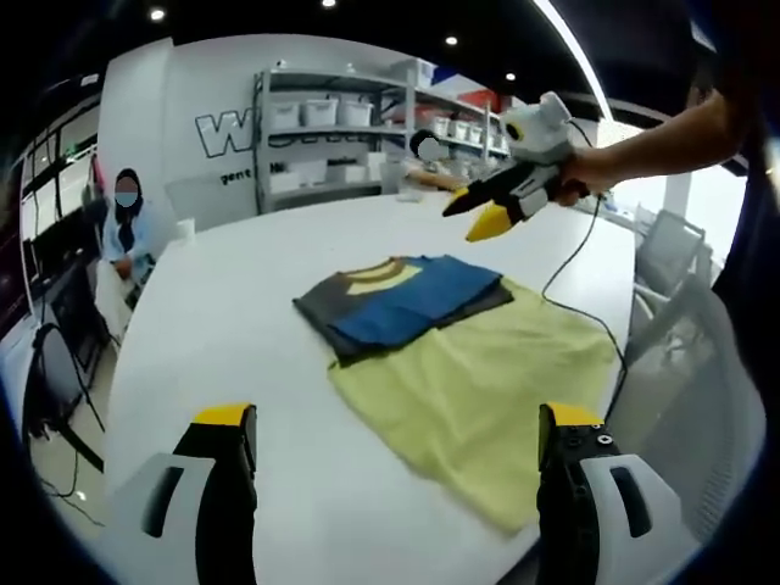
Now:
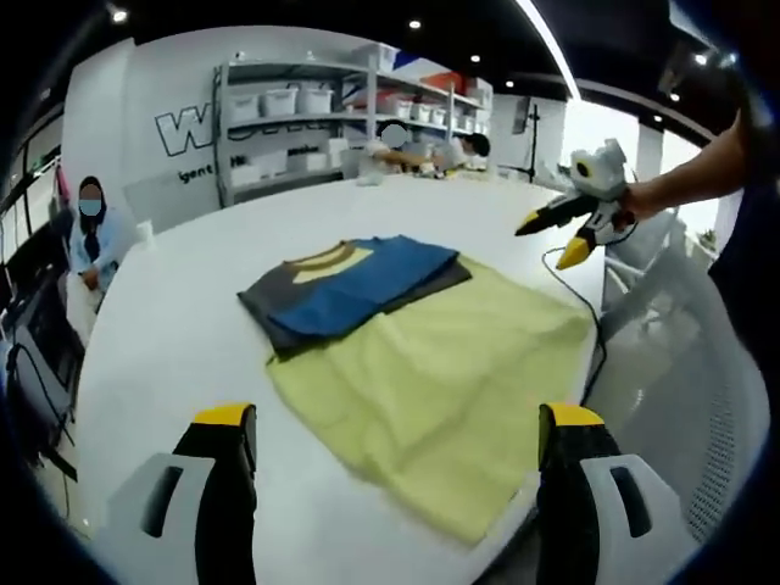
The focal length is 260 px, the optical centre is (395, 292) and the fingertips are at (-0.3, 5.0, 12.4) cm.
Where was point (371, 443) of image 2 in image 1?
[429, 443]
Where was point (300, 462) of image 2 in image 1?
[363, 460]
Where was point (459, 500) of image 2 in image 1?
[505, 495]
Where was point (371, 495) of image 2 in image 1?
[430, 490]
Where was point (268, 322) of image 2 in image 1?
[329, 330]
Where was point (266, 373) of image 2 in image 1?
[328, 377]
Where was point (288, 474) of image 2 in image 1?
[350, 471]
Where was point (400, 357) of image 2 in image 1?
[454, 369]
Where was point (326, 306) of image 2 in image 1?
[383, 318]
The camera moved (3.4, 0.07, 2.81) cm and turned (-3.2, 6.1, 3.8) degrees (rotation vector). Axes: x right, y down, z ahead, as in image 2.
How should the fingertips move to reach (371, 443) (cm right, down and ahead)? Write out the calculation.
Same point in image 1: (429, 443)
Lens distortion: too large to triangulate
Depth by eye ≈ 17.0 cm
Right of the camera ≈ -1.8 cm
Down from the camera ≈ 11.3 cm
From the fingertips = (right, down, depth) - fingertips = (-1.8, 11.3, 17.0) - (-0.3, 5.0, 12.4) = (-1.5, 6.3, 4.6) cm
Would the fingertips close on that exact spot? no
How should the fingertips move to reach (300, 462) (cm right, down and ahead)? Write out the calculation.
Same point in image 1: (363, 460)
Lens distortion: too large to triangulate
Depth by eye ≈ 15.3 cm
Right of the camera ≈ -7.0 cm
Down from the camera ≈ 12.6 cm
From the fingertips = (right, down, depth) - fingertips = (-7.0, 12.6, 15.3) - (-0.3, 5.0, 12.4) = (-6.7, 7.6, 2.9) cm
Would the fingertips close on that exact spot? no
